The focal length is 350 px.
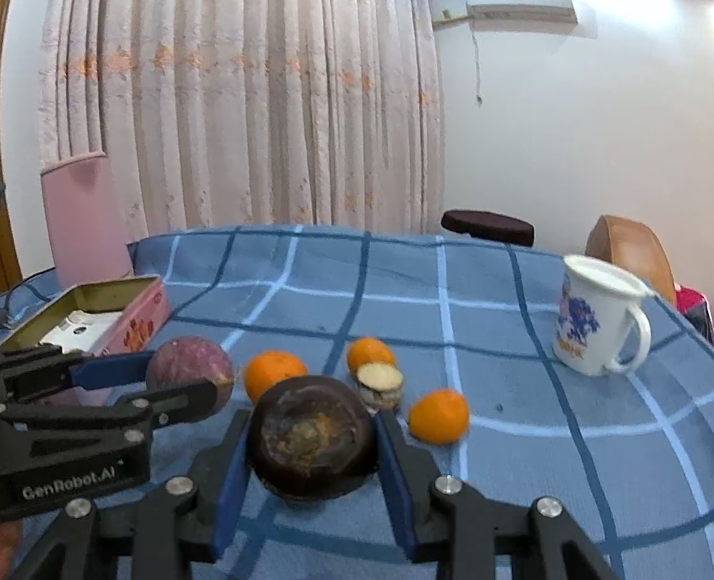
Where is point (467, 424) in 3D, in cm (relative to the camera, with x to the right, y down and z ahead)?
(7.3, 8.4, 20.4)

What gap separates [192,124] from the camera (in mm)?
1097

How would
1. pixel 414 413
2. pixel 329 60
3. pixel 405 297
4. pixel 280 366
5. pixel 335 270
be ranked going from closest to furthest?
pixel 414 413, pixel 280 366, pixel 405 297, pixel 335 270, pixel 329 60

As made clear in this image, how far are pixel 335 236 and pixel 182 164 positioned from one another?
3.109ft

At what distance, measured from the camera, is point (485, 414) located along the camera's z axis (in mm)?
234

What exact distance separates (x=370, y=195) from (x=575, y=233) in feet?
4.926

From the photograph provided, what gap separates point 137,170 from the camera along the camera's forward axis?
956mm

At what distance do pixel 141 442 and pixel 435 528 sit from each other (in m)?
0.090

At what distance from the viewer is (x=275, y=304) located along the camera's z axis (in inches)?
15.62

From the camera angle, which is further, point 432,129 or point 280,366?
point 432,129

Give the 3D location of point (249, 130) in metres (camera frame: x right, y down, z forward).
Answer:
(-0.425, -0.678, 1.299)

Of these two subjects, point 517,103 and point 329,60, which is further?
point 517,103

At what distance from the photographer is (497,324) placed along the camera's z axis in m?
0.372

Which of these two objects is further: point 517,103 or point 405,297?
point 517,103

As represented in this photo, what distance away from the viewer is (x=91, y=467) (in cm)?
7.0

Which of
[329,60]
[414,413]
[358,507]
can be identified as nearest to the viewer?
[358,507]

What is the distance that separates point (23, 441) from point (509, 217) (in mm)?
2504

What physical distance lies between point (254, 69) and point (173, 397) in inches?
59.54

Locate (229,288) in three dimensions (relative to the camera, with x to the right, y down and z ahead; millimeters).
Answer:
(-173, -5, 451)

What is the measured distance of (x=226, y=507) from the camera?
2.55 inches

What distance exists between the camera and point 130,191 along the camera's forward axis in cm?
96.4

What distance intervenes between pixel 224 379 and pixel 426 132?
8.141 ft

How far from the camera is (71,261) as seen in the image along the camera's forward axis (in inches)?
15.80
